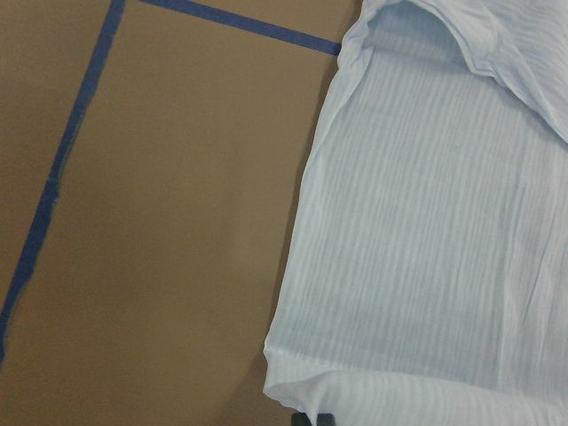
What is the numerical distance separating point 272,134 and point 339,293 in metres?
0.11

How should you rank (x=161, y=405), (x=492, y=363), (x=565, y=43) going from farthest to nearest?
(x=565, y=43), (x=492, y=363), (x=161, y=405)

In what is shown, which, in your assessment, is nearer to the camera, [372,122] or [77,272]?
[77,272]

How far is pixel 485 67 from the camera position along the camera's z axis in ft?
0.97

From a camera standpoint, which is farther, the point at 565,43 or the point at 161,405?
the point at 565,43

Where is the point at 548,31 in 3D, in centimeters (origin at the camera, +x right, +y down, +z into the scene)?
(19.7, -13.7, 30.6)

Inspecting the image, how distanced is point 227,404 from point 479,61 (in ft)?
0.93

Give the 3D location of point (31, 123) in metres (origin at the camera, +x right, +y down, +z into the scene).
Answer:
(-0.155, -0.056, 0.252)

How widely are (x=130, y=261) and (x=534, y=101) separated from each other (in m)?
0.30

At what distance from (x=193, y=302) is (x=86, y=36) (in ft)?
0.60

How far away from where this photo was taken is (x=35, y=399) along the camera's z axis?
8.93 inches

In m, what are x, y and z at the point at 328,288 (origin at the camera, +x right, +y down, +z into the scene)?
(0.028, 0.046, 0.257)

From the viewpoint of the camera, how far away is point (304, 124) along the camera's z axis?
27.4 centimetres

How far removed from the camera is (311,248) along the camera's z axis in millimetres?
259

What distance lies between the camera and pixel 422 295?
264 millimetres

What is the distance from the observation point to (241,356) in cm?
24.4

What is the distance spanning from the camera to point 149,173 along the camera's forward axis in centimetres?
25.6

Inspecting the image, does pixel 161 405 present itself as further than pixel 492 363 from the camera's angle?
No

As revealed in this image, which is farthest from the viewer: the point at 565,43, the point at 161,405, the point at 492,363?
the point at 565,43

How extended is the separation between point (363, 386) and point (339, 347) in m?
0.04

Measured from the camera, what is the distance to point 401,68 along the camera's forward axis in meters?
0.29

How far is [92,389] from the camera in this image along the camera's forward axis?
231mm

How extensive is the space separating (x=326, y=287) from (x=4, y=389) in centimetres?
19.0
